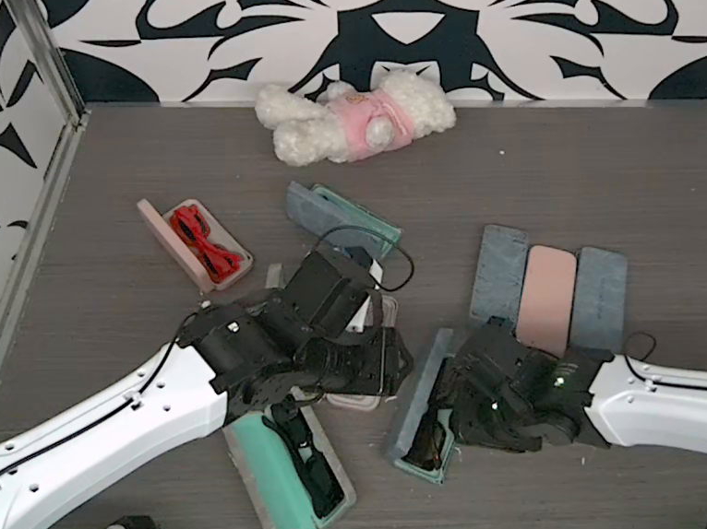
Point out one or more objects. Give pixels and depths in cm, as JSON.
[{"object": "grey case black sunglasses", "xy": [425, 445], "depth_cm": 83.9}, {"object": "grey case white glasses", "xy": [503, 249], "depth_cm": 100.5}, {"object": "pink case thin glasses", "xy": [545, 318], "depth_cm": 94.2}, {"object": "white pink plush toy", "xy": [345, 121], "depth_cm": 107.9}, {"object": "pink case red glasses", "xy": [189, 229], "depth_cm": 102.9}]
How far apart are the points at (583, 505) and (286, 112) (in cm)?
68.4
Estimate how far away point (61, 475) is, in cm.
44.4
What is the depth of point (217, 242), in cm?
103.1
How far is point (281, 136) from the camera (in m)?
1.018
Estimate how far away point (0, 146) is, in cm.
104.7
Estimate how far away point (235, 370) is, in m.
0.527
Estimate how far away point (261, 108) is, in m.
1.112
